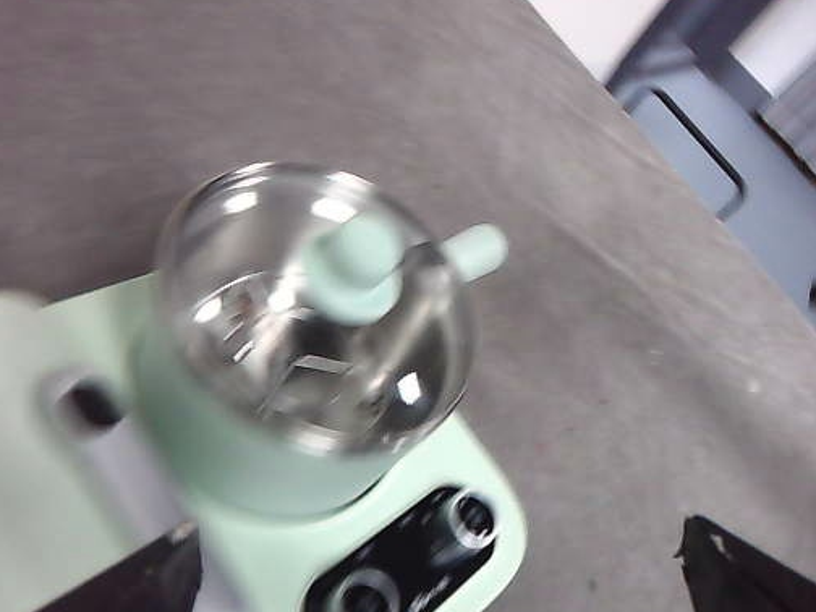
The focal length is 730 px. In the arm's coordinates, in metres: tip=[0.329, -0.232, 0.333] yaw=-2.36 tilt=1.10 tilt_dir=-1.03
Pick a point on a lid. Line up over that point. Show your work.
Lid: pixel (319, 310)
Going straight down, the gripper lands: below the picture
Error right in the picture ≈ 0.001 m
Error up in the picture ≈ 0.176 m
Picture right, in the arm's axes = (cos(yaw), sin(yaw)) = (cos(-2.36), sin(-2.36)) = (-0.710, -0.704)
Picture up, in the arm's axes = (-sin(yaw), cos(yaw)) = (0.704, -0.710)
Move = error right × picture right + error up × picture up = 0.001 × (-0.710, -0.704) + 0.176 × (0.704, -0.710) = (0.123, -0.126) m
New position = tip + move = (0.329, -0.232) + (0.123, -0.126) = (0.452, -0.358) m
Length of the move = √(0.123² + (-0.126)²) = 0.176 m
Lined up to begin with (within 0.02 m)? 0.176 ≥ 0.02, so no
